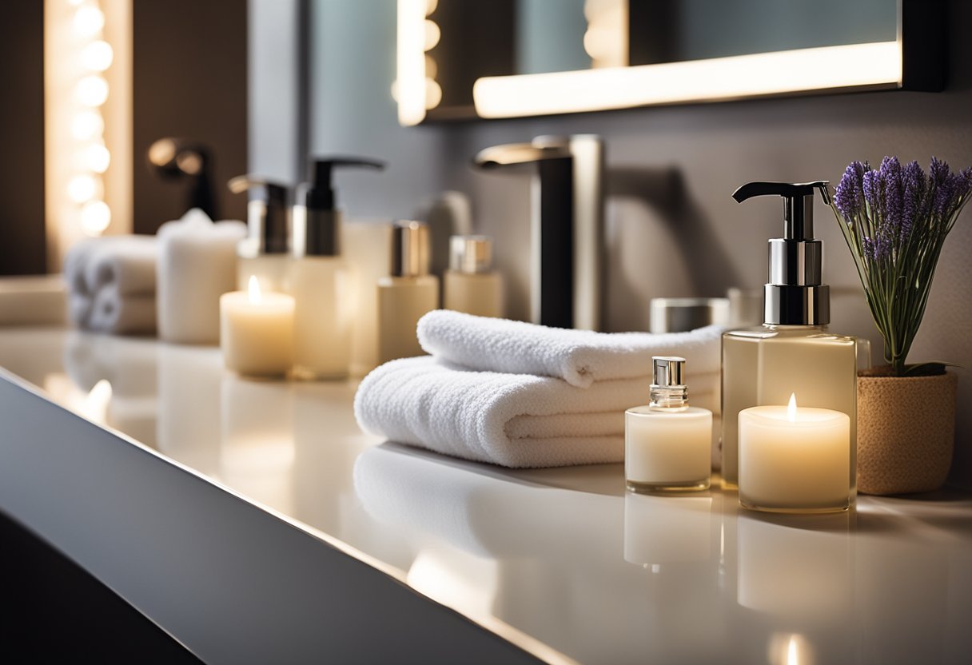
the amber liquid bottle at pixel (788,336) measured width	7.4 centimetres
the white pillar candle at pixel (194,276) grasp width	7.9 centimetres
object width the woven basket pot	6.8 centimetres
the amber liquid bottle at pixel (788,336) real-world length	18.1 centimetres
the white terrycloth towel at pixel (498,412) overall length	21.9 centimetres
